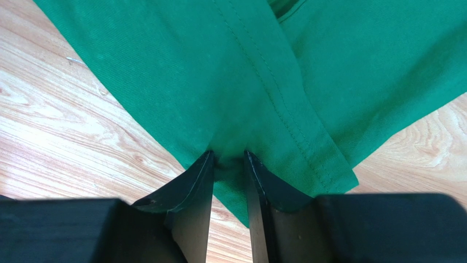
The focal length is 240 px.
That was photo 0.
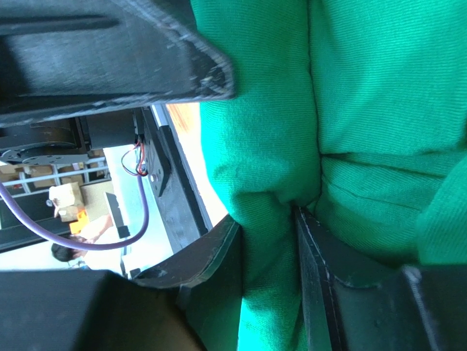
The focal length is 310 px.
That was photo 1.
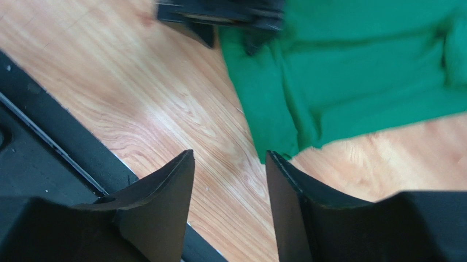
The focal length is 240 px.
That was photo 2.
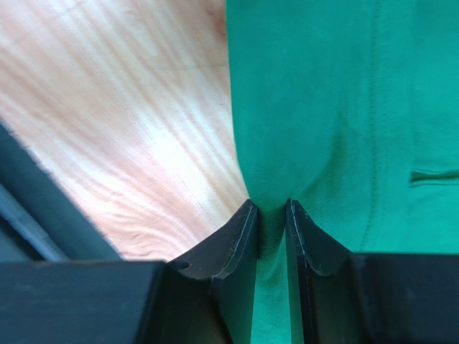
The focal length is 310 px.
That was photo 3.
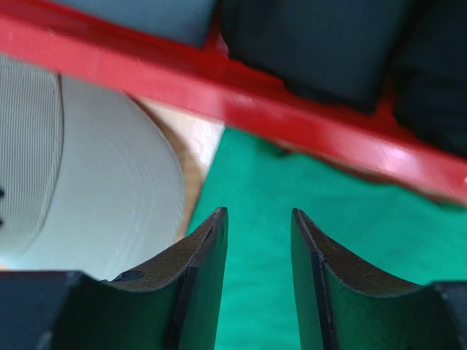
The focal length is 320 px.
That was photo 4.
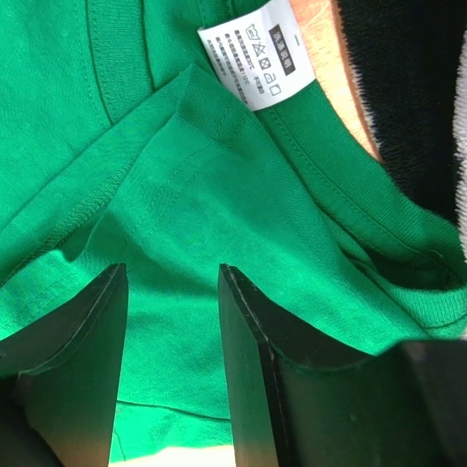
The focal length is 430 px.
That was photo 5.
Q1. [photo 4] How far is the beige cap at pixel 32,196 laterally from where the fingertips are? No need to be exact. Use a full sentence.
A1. The horizontal offset in the image from the tool tip to the beige cap at pixel 32,196 is 13 cm left.

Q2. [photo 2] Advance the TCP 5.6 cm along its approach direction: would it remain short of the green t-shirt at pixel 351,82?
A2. yep

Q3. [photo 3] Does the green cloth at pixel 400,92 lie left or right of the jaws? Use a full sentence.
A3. The lateral correction needed for the green cloth at pixel 400,92 is to the right.

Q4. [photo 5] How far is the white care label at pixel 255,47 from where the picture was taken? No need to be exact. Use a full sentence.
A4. The depth at the white care label at pixel 255,47 is 14 cm.

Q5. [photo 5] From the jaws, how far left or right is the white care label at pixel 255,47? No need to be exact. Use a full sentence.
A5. In the left-right direction, the white care label at pixel 255,47 is displaced from the claw by 3 cm right.

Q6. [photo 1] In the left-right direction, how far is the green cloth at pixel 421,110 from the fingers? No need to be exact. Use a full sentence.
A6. In the left-right direction, the green cloth at pixel 421,110 is displaced from the claw by 4 cm right.

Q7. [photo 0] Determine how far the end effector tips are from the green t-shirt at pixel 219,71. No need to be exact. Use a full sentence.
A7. The Euclidean distance from the gripper fingertips to the green t-shirt at pixel 219,71 is 5 cm.

